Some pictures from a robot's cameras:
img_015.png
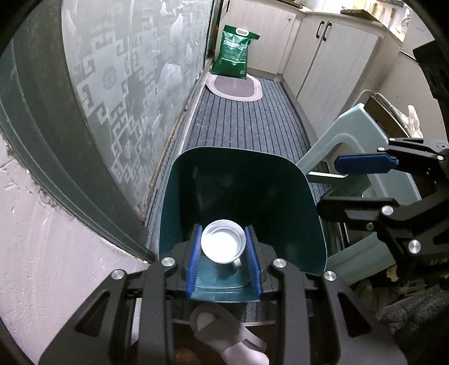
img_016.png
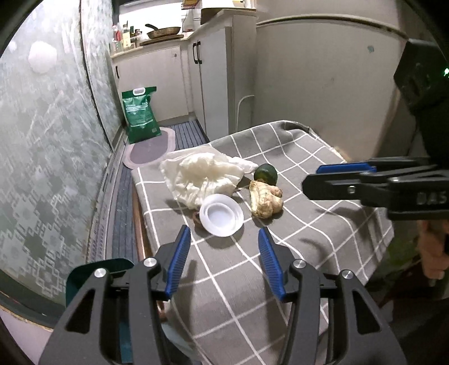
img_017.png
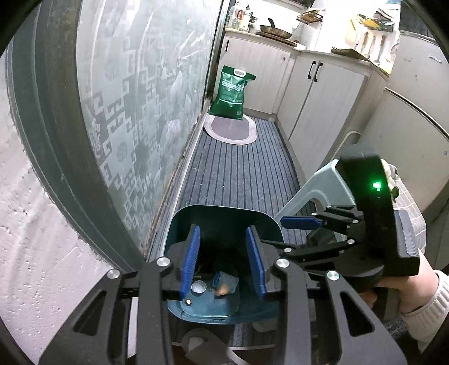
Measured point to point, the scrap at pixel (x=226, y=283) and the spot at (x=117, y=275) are 49 centimetres apart.
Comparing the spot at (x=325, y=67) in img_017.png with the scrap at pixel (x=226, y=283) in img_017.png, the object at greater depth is the spot at (x=325, y=67) in img_017.png.
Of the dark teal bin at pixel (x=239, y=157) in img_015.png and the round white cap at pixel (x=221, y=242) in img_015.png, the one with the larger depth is the dark teal bin.
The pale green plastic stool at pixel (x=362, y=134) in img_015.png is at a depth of 20 centimetres.
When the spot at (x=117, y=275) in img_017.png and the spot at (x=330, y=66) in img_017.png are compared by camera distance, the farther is the spot at (x=330, y=66) in img_017.png.
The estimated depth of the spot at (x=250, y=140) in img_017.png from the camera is 111 centimetres.
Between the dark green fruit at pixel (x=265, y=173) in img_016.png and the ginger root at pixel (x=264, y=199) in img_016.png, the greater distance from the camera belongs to the dark green fruit.
